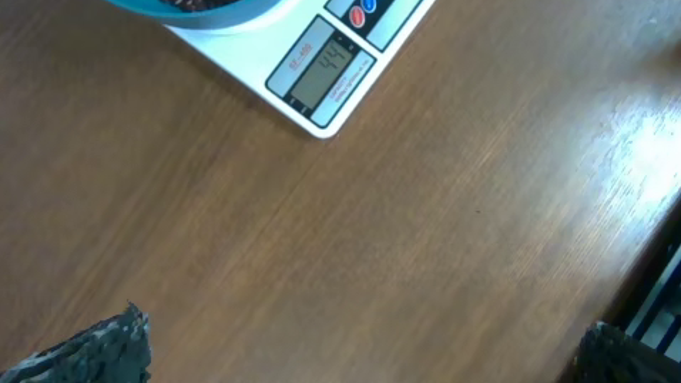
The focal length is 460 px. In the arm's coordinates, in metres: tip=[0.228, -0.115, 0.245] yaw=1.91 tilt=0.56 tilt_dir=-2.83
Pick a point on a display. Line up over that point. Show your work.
Display: at (324, 71)
Where the gripper would land: (364, 260)
Error right in the image: about -0.030 m
Error up in the image: about 0.139 m
Image right, in the arm's axes = (cos(yaw), sin(yaw)) = (cos(1.91), sin(1.91)) = (-0.333, 0.943)
Image up, in the arm's axes = (-sin(yaw), cos(yaw)) = (-0.943, -0.333)
Move = error right * image right + error up * image up = -0.030 * (-0.333, 0.943) + 0.139 * (-0.943, -0.333) = (-0.121, -0.075) m
New position = tip + move = (0.228, -0.115) + (-0.121, -0.075) = (0.107, -0.190) m
Length of the move = sqrt((-0.121)^2 + (-0.075)^2) = 0.142 m
Lined up before the move (within 0.02 m)? 0.142 >= 0.02, so no
